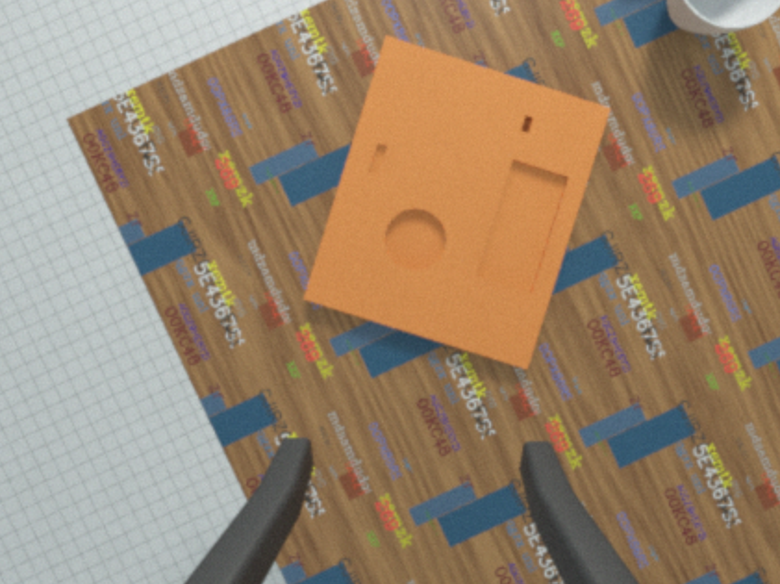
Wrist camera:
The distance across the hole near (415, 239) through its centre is 1.9 inches.
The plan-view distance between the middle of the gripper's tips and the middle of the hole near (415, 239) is 3.3 inches.
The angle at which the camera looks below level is 84 degrees.
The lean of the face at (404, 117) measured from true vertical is 90 degrees.
